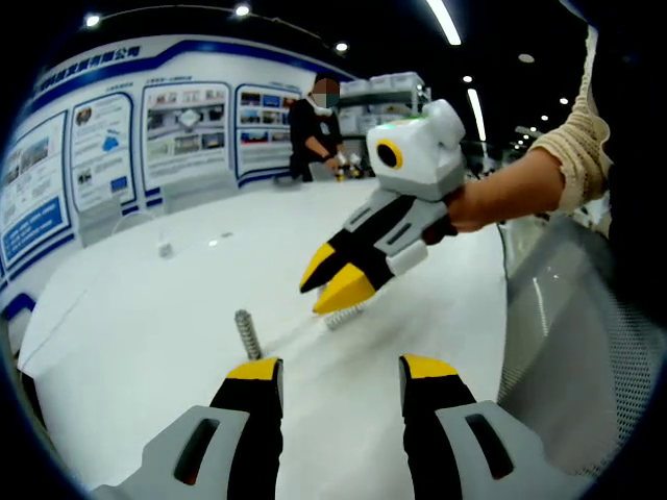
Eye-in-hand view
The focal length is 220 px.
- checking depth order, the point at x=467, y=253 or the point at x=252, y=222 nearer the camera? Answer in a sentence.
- Between the point at x=467, y=253 and the point at x=252, y=222, the one closer to the camera is the point at x=467, y=253.
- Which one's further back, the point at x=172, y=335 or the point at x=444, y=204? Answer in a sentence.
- Of the point at x=172, y=335 and the point at x=444, y=204, the one with the larger depth is the point at x=172, y=335.
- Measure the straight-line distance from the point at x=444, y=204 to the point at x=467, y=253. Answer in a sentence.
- Going straight from the point at x=444, y=204 to the point at x=467, y=253 covers 32.8 centimeters.
